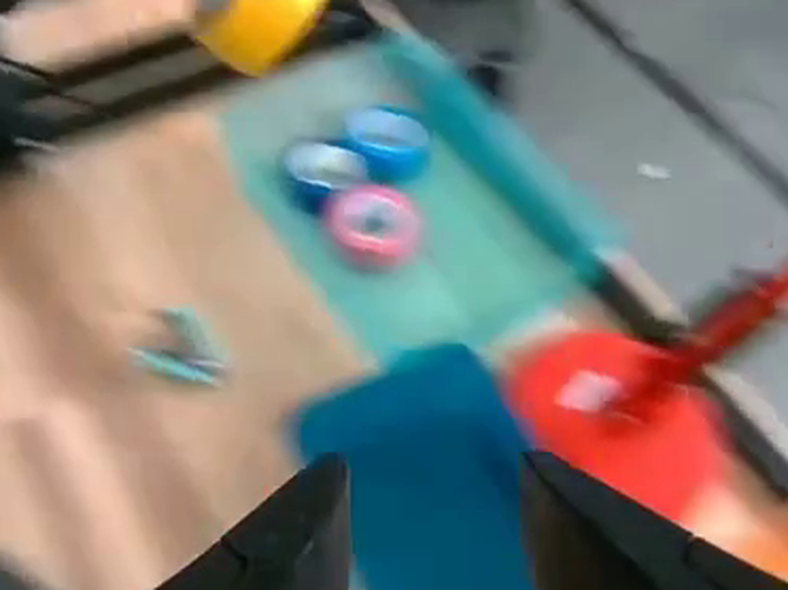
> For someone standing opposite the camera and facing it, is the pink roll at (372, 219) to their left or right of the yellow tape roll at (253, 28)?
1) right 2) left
2
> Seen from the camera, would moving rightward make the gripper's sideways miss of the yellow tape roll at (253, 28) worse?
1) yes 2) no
1
